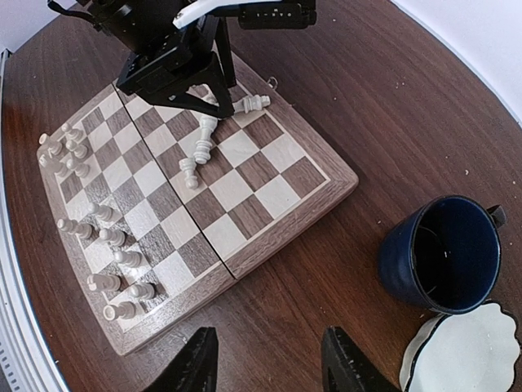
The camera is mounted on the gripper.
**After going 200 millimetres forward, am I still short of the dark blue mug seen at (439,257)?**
no

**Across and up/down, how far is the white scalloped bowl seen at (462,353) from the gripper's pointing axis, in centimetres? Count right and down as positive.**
+18.4, +12.5

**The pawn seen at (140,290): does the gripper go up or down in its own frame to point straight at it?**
down

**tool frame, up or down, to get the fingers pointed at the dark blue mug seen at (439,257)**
down

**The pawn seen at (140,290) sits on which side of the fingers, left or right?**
left

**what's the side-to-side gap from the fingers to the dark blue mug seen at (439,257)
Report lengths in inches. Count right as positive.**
+6.7

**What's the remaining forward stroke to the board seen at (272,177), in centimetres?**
17.3

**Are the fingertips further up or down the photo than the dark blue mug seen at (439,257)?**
down

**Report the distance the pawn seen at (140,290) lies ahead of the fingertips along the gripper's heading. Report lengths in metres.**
0.096

